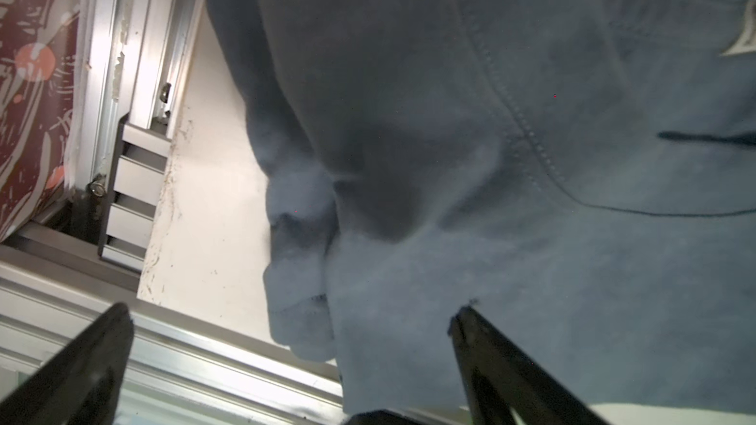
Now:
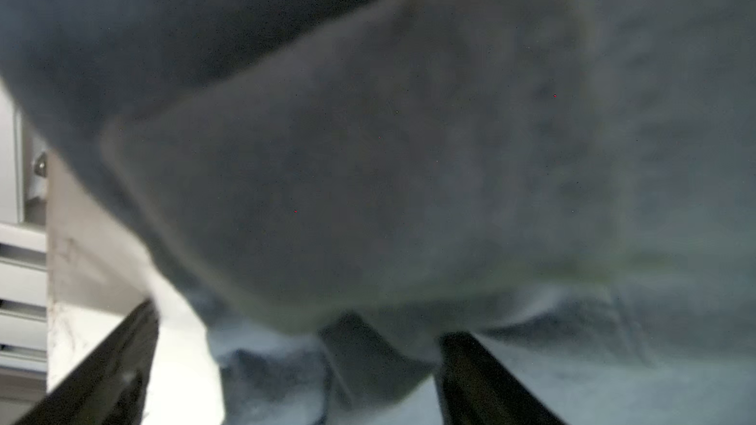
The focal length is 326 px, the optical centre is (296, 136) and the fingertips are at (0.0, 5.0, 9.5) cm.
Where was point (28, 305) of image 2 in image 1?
[136, 202]
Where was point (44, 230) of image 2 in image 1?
[160, 136]
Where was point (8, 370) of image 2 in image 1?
[110, 264]
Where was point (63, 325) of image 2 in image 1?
[169, 195]
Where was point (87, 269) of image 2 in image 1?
[195, 146]
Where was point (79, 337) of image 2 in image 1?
[177, 207]
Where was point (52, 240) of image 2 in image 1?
[178, 122]
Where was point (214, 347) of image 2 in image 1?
[269, 203]
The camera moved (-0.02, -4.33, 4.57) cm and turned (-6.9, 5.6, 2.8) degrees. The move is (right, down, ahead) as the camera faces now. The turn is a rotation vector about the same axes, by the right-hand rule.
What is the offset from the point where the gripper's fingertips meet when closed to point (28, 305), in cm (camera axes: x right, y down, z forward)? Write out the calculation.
Match in image 1: (136, 202)
Lens distortion: small
Without the rotation = (136, 202) rotated by (6.9, -5.6, -2.8) degrees = (101, 173)
Parallax in y = 173 - 305 = -132 px
Pixels from centre = 173 - 136 = 37 px
Depth = (focal length × move down - pixels from centre × move ahead) / parallax = (326 × (-4.33) - 37 × 4.57) / (-132) = (-1411.58 - 169.09) / (-132) = -1580.67 / (-132) = 12.0 cm
Right of the camera ≈ -9.9 cm
Down from the camera ≈ 5.9 cm
Offset = (right, down, depth) - fingertips = (-9.9, 5.9, 12.0) - (0.0, 5.0, 9.5) = (-9.9, 0.9, 2.5) cm
If I closed now, would that point be between the fingertips? no
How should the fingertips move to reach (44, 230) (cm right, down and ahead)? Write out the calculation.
Match in image 1: (160, 136)
Lens distortion: small
Without the rotation = (160, 136) rotated by (6.9, -5.6, -2.8) degrees = (119, 103)
Parallax in y = 103 - 230 = -127 px
Pixels from centre = 103 - 136 = -33 px
Depth = (focal length × move down - pixels from centre × move ahead) / parallax = (326 × (-4.33) - (-33) × 4.57) / (-127) = (-1411.58 - (-150.81)) / (-127) = -1260.77 / (-127) = 9.9 cm
Right of the camera ≈ -7.7 cm
Down from the camera ≈ 2.7 cm
Offset = (right, down, depth) - fingertips = (-7.7, 2.7, 9.9) - (0.0, 5.0, 9.5) = (-7.7, -2.3, 0.4) cm
If I closed now, would that point be between the fingertips? no
